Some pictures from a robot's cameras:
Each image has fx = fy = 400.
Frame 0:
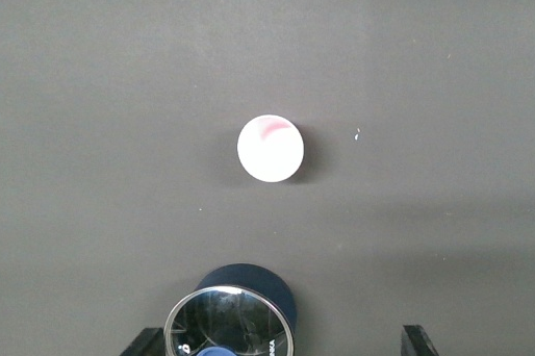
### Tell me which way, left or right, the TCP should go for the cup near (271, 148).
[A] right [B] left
B

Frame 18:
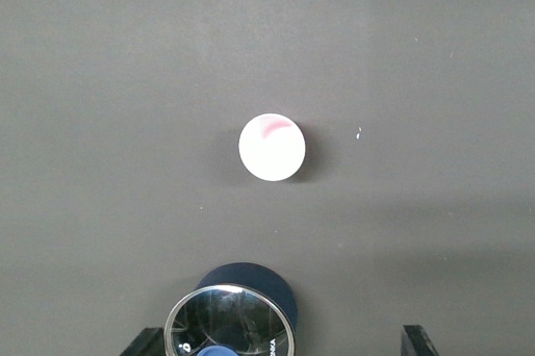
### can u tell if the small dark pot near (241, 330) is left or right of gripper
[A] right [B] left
B

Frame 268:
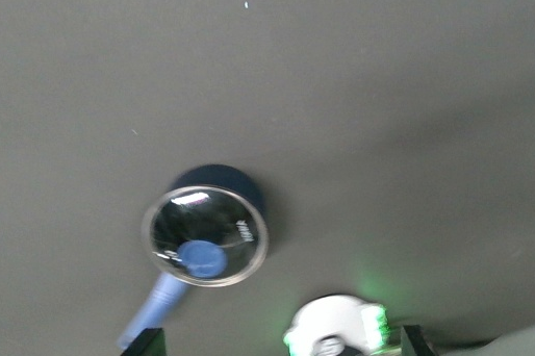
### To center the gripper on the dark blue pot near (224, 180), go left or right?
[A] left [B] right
A

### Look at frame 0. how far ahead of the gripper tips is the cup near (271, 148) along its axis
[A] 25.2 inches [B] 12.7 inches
B

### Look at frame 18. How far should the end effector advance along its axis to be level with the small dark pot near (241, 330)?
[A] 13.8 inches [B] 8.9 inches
A

